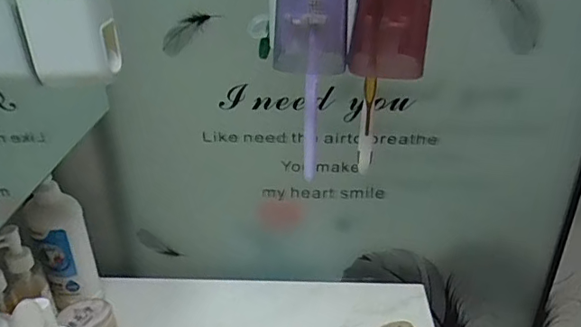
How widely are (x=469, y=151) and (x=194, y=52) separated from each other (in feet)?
1.213

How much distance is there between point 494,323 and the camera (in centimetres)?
76.2

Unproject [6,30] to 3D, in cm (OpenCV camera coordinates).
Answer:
(-23.2, -10.9, 41.1)

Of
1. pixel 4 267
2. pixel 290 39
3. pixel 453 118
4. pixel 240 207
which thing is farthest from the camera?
pixel 240 207

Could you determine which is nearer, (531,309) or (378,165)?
(378,165)

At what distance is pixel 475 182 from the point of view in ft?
2.201

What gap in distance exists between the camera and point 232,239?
727mm

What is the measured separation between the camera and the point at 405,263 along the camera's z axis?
716mm

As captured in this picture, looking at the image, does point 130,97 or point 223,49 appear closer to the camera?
point 223,49

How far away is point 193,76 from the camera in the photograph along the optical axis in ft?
1.941

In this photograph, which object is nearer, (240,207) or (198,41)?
(198,41)

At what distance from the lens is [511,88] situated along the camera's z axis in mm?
611

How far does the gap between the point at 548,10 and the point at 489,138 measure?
172 millimetres

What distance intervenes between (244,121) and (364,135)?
172 millimetres

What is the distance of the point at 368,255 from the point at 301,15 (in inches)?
15.05

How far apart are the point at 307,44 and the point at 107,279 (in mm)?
463

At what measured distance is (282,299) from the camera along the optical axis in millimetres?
674

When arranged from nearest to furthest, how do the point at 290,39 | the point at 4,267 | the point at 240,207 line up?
the point at 290,39 < the point at 4,267 < the point at 240,207

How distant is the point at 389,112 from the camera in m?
0.605

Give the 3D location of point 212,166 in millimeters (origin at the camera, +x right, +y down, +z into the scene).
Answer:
(-104, 4, 667)

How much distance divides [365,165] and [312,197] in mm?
149

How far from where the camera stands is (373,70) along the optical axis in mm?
498

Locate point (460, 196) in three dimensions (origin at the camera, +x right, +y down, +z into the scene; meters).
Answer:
(0.228, 0.044, 0.674)
